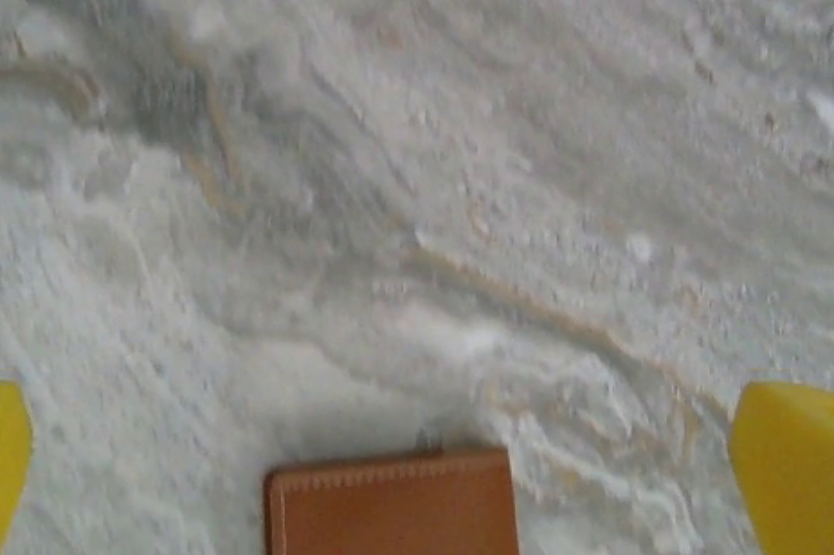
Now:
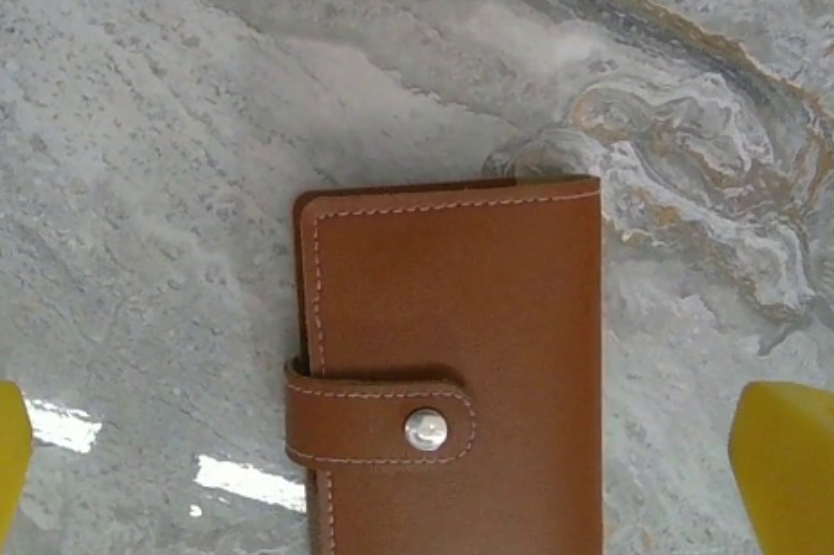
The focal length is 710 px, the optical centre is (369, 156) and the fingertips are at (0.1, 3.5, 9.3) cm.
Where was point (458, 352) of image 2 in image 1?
out of view
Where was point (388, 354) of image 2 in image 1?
out of view
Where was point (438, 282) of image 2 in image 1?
[384, 546]
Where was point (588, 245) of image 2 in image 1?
[505, 508]
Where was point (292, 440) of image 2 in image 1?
out of view
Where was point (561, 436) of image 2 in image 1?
out of view
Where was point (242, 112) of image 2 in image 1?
[223, 401]
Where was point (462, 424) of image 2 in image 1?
out of view
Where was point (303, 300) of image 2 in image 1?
out of view
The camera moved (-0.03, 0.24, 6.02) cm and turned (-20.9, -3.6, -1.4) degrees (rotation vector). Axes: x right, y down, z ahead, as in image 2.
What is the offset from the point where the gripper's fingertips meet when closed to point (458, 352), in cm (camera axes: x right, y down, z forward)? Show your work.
Same point in image 1: out of view, so can't triangulate
Depth ~ 16.2 cm
Right of the camera = (x - centre x) * depth / focal length = (458 - 369) * 16.2 / 710 = 2.0 cm
Down from the camera = (y - centre y) * depth / focal length = (352 - 156) * 16.2 / 710 = 4.5 cm
From the fingertips = (right, down, depth) - fingertips = (2.0, 4.5, 16.2) - (0.1, 3.5, 9.3) = (1.9, 1.0, 6.9) cm
Is that point where the fingertips would close? no
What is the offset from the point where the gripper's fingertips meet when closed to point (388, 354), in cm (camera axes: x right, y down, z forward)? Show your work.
Same point in image 1: out of view, so can't triangulate
Depth ~ 16.1 cm
Right of the camera = (x - centre x) * depth / focal length = (388 - 369) * 16.1 / 710 = 0.4 cm
Down from the camera = (y - centre y) * depth / focal length = (354 - 156) * 16.1 / 710 = 4.5 cm
From the fingertips = (right, down, depth) - fingertips = (0.4, 4.5, 16.1) - (0.1, 3.5, 9.3) = (0.3, 1.0, 6.8) cm
Is that point where the fingertips would close? no
